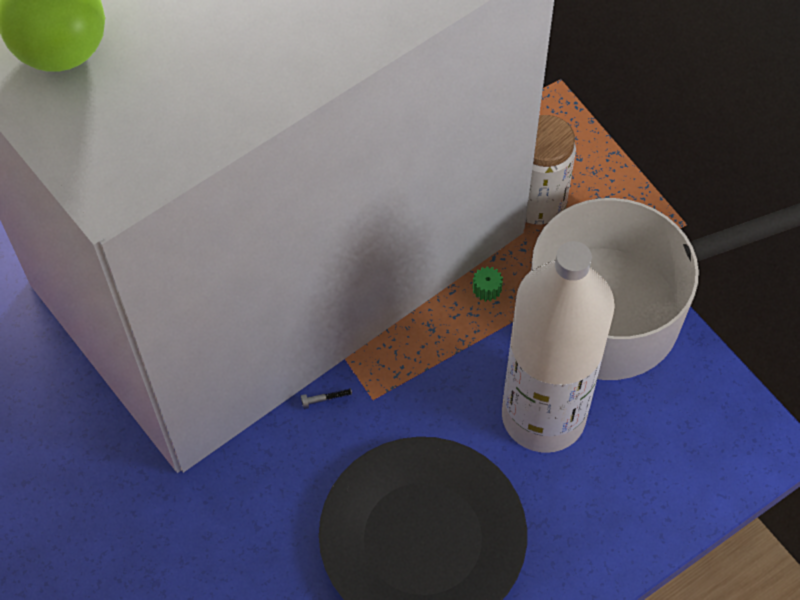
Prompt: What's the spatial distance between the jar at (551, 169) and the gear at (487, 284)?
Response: 0.5ft

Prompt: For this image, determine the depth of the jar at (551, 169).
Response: 4.9ft

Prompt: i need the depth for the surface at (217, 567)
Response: 4.5ft

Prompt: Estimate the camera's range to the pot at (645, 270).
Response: 5.0ft

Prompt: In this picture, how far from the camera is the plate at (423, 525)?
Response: 4.6ft

